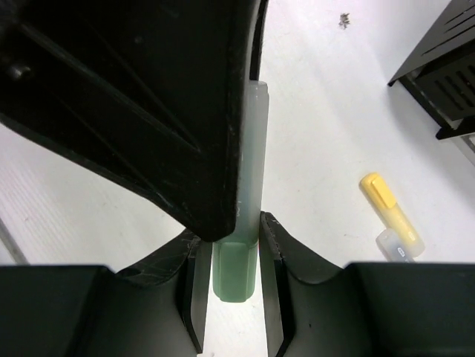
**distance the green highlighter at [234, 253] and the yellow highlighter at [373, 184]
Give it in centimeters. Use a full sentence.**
distance from the green highlighter at [234, 253] to the yellow highlighter at [373, 184] is roughly 26.0cm

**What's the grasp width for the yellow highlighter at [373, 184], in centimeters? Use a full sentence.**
To grasp the yellow highlighter at [373, 184], the gripper must open about 2.4cm.

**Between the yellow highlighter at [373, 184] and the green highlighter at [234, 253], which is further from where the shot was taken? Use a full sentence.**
Of the green highlighter at [234, 253] and the yellow highlighter at [373, 184], the more remote from the camera is the yellow highlighter.

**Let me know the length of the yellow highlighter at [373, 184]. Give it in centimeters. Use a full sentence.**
Physically, the yellow highlighter at [373, 184] is about 11.8cm in length.

